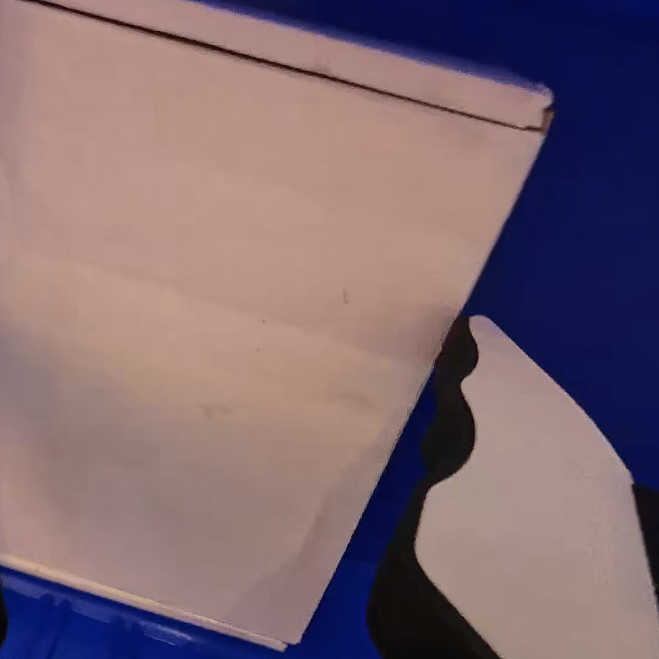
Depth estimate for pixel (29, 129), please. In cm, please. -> 10.9 cm
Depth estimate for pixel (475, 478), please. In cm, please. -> 8.9 cm
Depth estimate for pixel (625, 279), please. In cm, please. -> 18.4 cm
